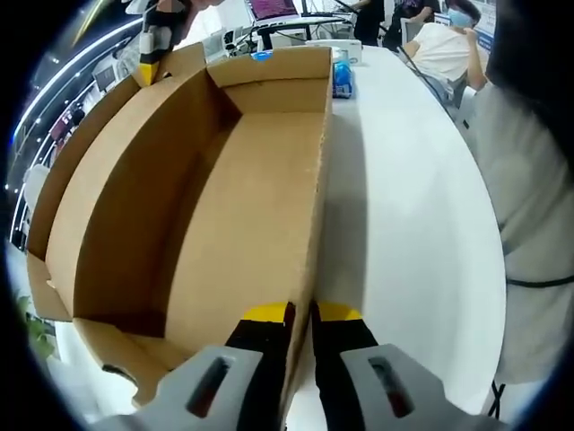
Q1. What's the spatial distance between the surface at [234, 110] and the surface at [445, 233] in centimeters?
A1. around 28.1 centimeters

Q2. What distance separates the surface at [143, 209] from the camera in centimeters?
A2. around 12.3 centimeters

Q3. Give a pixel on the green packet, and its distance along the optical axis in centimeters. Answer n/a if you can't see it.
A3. n/a

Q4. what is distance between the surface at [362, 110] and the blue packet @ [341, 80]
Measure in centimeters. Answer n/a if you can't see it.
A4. around 5.3 centimeters

